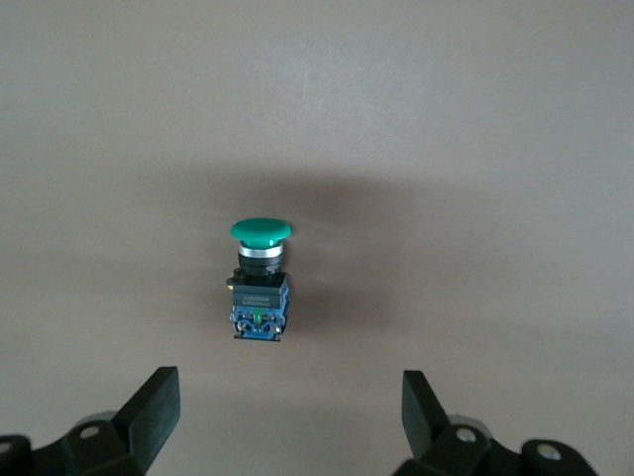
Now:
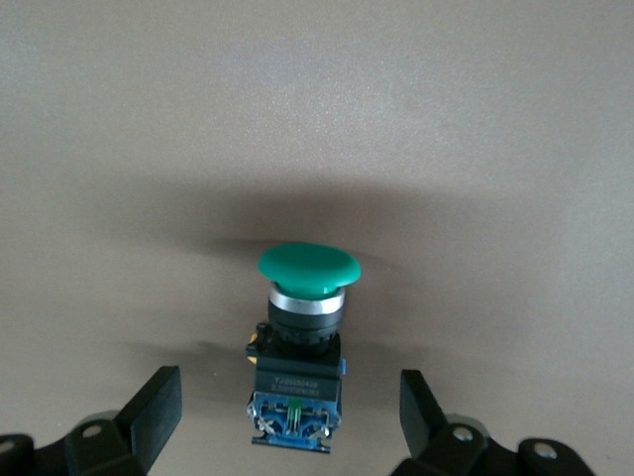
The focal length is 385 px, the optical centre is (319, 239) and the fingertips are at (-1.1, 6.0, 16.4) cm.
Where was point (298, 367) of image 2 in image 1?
[256, 289]
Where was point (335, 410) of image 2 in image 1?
[281, 314]
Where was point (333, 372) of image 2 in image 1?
[277, 291]
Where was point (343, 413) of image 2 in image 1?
[290, 318]
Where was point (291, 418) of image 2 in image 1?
[256, 321]
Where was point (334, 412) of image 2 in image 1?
[280, 315]
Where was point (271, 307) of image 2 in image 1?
[240, 256]
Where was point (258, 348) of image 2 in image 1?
[233, 280]
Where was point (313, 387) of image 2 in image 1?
[266, 301]
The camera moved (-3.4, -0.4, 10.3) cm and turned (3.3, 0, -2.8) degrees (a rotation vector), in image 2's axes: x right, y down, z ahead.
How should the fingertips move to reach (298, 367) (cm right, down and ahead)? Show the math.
Match in image 1: (256, 289)
Lens distortion: small
Without the rotation = (256, 289) rotated by (-3.3, 0, 2.8) degrees = (253, 309)
Disparity in y = 309 - 367 = -58 px
Pixels from centre = 309 - 239 = 70 px
Depth = (focal length * move down - pixels from centre * move ahead) / disparity = (385 * (-0.4) - 70 * 10.3) / (-58) = (-154 - 721) / (-58) = -875 / (-58) = 15.1 cm
Right of the camera = (x - centre x) * depth / focal length = (298 - 319) * 15.1 / 385 = -0.8 cm
Down from the camera = (y - centre y) * depth / focal length = (367 - 239) * 15.1 / 385 = 5.0 cm
Offset = (right, down, depth) - fingertips = (-0.8, 5.0, 15.1) - (-1.1, 6.0, 16.4) = (0.3, -1.0, -1.3) cm
Between the fingers? maybe
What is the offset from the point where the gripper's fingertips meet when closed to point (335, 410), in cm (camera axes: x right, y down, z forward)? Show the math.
Match in image 1: (281, 314)
Lens distortion: small
Without the rotation = (281, 314) rotated by (-3.3, 0, 2.8) degrees = (276, 335)
Disparity in y = 335 - 410 = -75 px
Pixels from centre = 335 - 239 = 96 px
Depth = (focal length * move down - pixels from centre * move ahead) / disparity = (385 * (-0.4) - 96 * 10.3) / (-75) = (-154 - 988.8) / (-75) = -1142.8 / (-75) = 15.2 cm
Right of the camera = (x - centre x) * depth / focal length = (335 - 319) * 15.2 / 385 = 0.6 cm
Down from the camera = (y - centre y) * depth / focal length = (410 - 239) * 15.2 / 385 = 6.8 cm
Offset = (right, down, depth) - fingertips = (0.6, 6.8, 15.2) - (-1.1, 6.0, 16.4) = (1.7, 0.8, -1.2) cm
Between the fingers? yes
